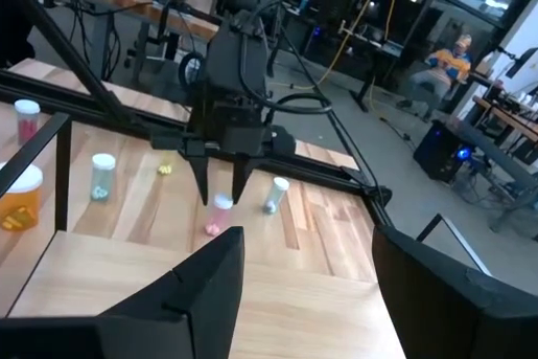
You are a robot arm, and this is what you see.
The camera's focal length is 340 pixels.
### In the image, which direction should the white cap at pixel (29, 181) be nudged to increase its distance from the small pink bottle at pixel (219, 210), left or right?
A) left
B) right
A

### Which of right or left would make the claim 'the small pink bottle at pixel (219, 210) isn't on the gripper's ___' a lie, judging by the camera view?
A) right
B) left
B

